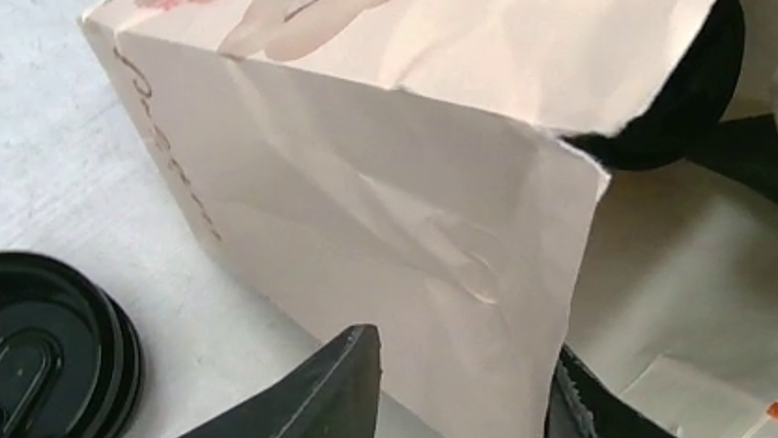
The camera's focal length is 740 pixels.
Input: How far are you from the black lid located at (10, 356)? Measure from the fingertips. (in centimetres) Format: JSON
Output: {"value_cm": 22.7}
